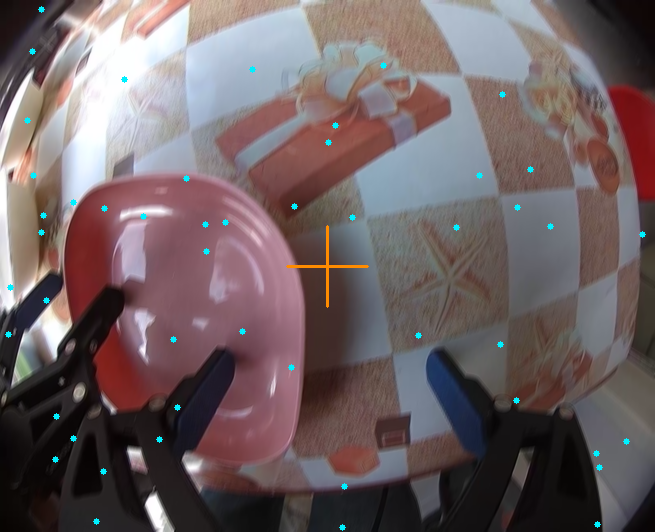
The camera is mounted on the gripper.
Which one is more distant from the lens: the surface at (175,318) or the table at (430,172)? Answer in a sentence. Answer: That's the surface at (175,318).
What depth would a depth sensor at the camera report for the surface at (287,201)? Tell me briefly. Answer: 10.6 centimetres or so.
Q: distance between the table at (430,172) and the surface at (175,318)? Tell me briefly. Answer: Around 14.6 centimetres, point to point.
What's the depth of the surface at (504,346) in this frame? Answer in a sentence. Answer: I'd estimate 11.3 centimetres.
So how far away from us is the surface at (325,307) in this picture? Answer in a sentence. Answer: It's about 11.5 centimetres away.
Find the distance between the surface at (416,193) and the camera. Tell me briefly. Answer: Maybe 10.0 centimetres.
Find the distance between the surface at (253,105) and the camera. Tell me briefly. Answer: About 9.5 centimetres from the camera.
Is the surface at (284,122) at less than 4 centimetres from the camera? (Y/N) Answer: N
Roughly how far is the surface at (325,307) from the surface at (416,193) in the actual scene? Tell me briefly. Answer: Close to 6.4 centimetres.
